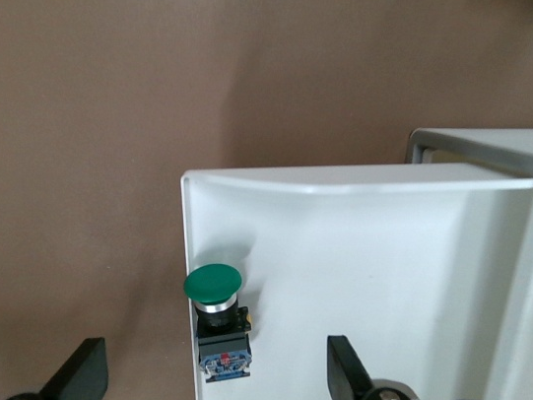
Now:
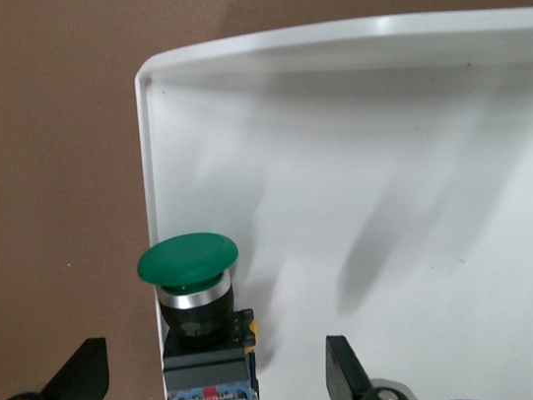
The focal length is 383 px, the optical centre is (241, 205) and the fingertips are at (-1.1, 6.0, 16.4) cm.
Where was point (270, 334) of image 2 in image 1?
[257, 319]
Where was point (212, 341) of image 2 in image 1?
[226, 328]
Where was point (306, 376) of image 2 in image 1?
[279, 343]
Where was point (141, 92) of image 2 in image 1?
[184, 185]
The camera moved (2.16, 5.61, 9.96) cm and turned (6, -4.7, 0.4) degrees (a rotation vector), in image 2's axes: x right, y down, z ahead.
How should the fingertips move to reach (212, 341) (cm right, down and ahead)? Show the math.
Same point in image 1: (226, 328)
Lens distortion: small
With the camera's turn undone = (226, 328) rotated by (-6, 4.7, -0.4) degrees = (259, 374)
Parallax in x = 259 - 212 = 47 px
Pixels from centre = 259 - 241 = 18 px
Depth = (focal length * move right - pixels from centre * move ahead) / parallax = (383 * 2.16 - 18 * 9.96) / 47 = (827.28 - 179.28) / 47 = 648 / 47 = 13.8 cm
Right of the camera = (x - centre x) * depth / focal length = (212 - 241) * 13.8 / 383 = -1.0 cm
Down from the camera = (y - centre y) * depth / focal length = (341 - 205) * 13.8 / 383 = 4.9 cm
From the fingertips = (right, down, depth) - fingertips = (-1.0, 4.9, 13.8) - (-1.1, 6.0, 16.4) = (0.1, -1.1, -2.6) cm
Is that point where the fingertips would close? maybe
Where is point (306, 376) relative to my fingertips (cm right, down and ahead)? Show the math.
Same point in image 1: (279, 343)
Lens distortion: small, but the shift is too small to rely on once the turn is undone
Estimated depth ~ 22.3 cm
Right of the camera = (x - centre x) * depth / focal length = (306 - 241) * 22.3 / 383 = 3.8 cm
Down from the camera = (y - centre y) * depth / focal length = (376 - 205) * 22.3 / 383 = 10.0 cm
From the fingertips = (right, down, depth) - fingertips = (3.8, 10.0, 22.3) - (-1.1, 6.0, 16.4) = (4.9, 4.0, 5.9) cm
Is that point where the fingertips would close? no
